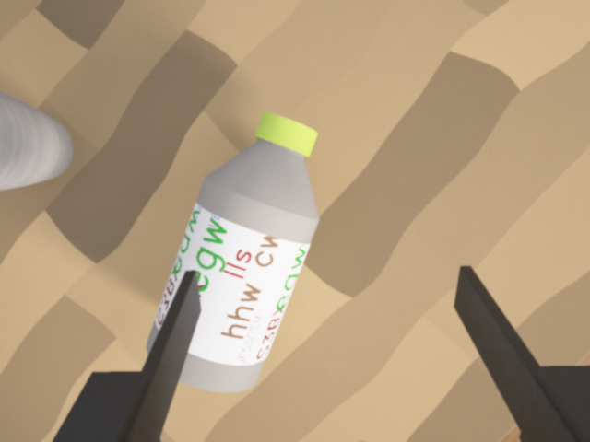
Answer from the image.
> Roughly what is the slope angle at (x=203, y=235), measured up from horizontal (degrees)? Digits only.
32
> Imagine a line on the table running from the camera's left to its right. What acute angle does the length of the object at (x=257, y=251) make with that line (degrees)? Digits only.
69
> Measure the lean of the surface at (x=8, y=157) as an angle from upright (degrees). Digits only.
3
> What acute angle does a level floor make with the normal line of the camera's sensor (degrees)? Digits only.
83
